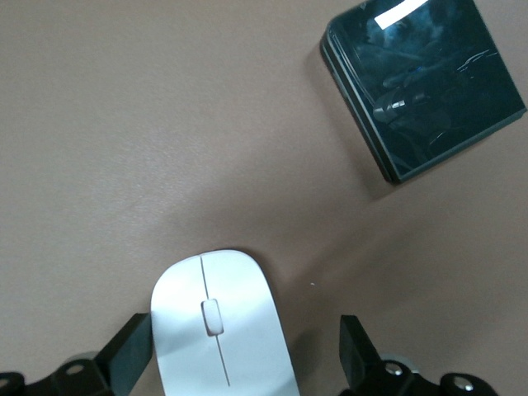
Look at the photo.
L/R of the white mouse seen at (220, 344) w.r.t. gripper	left
